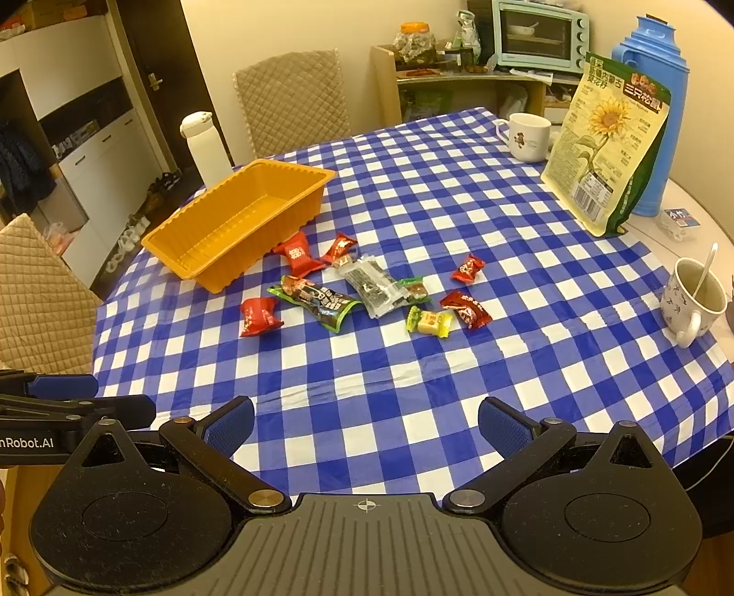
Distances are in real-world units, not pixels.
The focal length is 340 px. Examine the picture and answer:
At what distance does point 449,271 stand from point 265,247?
256mm

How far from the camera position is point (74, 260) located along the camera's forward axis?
157.6 cm

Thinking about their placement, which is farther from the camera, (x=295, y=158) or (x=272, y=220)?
(x=295, y=158)

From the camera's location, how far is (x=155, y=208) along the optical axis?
2.405 m

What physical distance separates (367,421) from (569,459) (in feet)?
0.786

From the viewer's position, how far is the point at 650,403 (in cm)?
25.0

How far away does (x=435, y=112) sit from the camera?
1342mm

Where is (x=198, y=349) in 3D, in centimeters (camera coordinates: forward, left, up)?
(38.6, 20.6, -3.9)

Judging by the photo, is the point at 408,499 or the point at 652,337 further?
the point at 652,337

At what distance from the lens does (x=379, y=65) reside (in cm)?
108.2

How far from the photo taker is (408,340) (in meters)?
0.350

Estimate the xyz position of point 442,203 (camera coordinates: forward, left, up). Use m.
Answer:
(0.502, -0.119, 0.175)

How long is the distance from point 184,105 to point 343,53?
2162mm

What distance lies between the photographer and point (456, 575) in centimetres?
3.8

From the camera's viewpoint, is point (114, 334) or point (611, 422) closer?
point (611, 422)

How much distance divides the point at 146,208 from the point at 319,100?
204.1 cm

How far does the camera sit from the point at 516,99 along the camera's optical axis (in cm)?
111.0

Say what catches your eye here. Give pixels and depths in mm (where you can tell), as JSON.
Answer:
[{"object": "empty orange tray", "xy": [239, 220], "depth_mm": 561}, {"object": "yellow candy", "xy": [429, 321], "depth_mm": 348}, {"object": "sunflower-seed bag", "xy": [606, 142], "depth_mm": 356}, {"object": "clear dark packet", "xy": [372, 287]}, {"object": "long green packet", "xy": [317, 300], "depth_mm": 379}, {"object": "spoon", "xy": [706, 269]}]
